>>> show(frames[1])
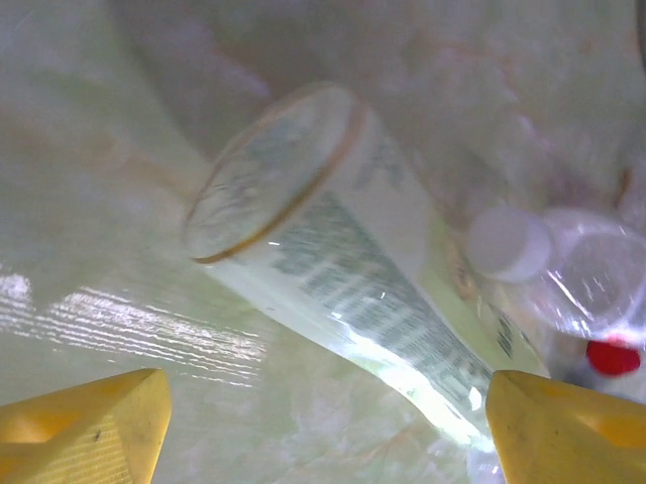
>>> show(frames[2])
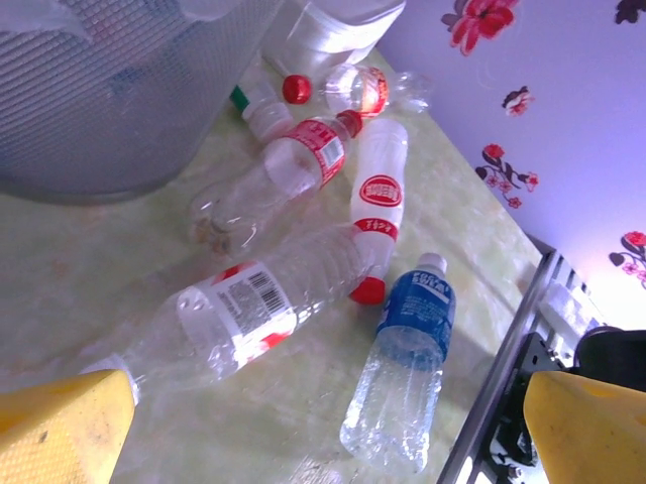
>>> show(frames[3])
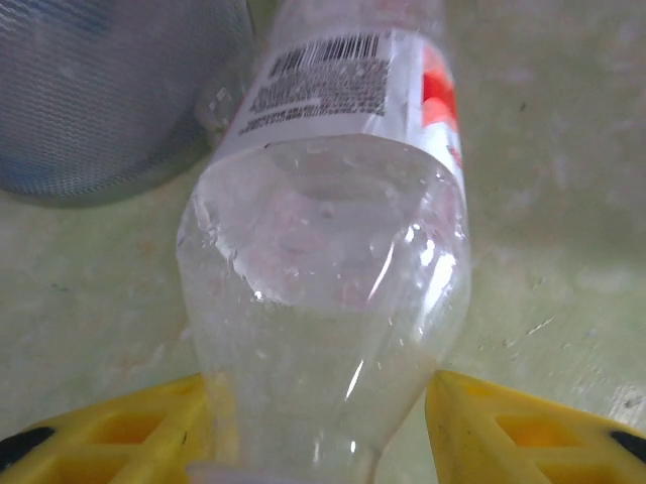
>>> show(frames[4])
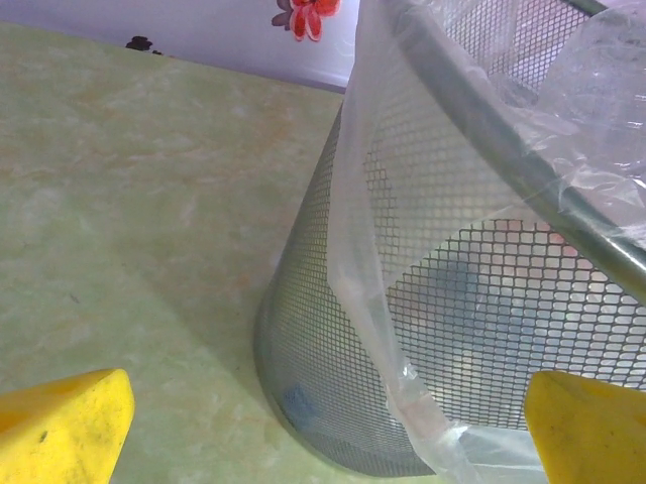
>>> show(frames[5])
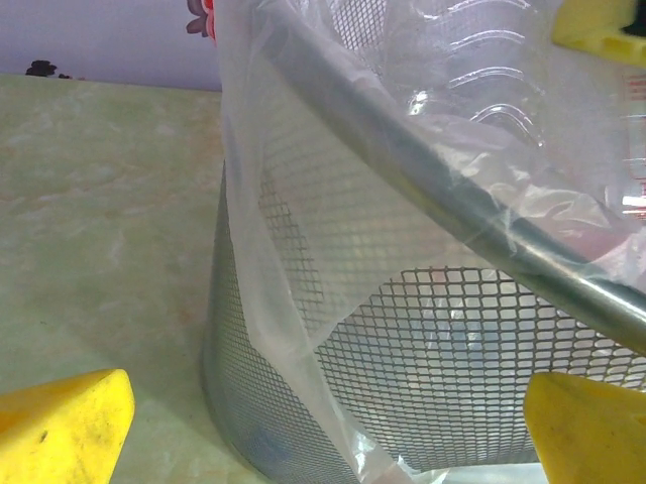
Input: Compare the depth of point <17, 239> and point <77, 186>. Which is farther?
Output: Point <77, 186>.
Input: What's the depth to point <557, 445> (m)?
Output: 0.08 meters.
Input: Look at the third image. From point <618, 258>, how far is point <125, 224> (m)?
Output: 0.27 meters.
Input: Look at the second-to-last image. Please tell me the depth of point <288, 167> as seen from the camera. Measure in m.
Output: 0.47 meters.
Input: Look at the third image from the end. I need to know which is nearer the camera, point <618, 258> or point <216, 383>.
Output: Point <216, 383>.
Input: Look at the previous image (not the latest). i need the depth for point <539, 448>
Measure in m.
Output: 0.09 meters.
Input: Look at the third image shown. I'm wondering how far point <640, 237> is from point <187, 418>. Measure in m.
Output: 0.23 meters.
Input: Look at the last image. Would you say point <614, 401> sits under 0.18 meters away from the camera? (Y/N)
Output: Y.
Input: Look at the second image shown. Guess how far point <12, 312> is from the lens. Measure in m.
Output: 0.23 meters.
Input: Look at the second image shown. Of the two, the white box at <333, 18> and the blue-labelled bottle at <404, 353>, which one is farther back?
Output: The white box.
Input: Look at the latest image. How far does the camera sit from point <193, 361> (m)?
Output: 0.31 meters.
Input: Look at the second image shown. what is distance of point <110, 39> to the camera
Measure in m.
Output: 0.16 meters.
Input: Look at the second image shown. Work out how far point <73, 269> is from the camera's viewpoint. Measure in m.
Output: 0.26 meters.
